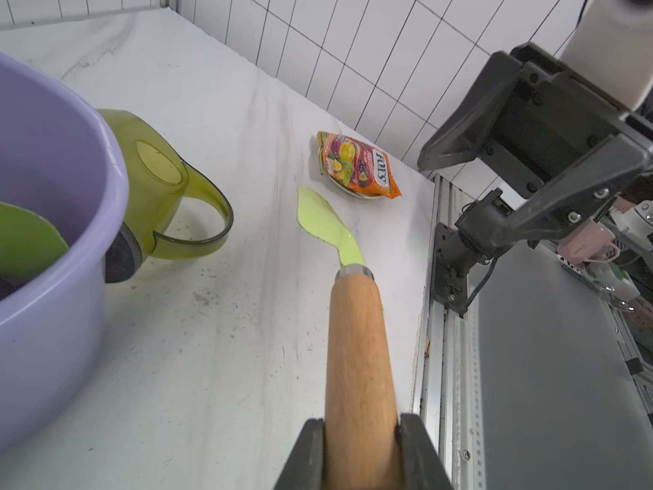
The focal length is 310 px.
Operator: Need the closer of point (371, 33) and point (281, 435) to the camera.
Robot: point (281, 435)
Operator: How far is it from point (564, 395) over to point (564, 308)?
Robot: ~22.9 centimeters
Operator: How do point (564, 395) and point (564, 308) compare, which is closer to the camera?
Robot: point (564, 395)
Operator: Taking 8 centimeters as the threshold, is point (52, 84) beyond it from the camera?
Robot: yes
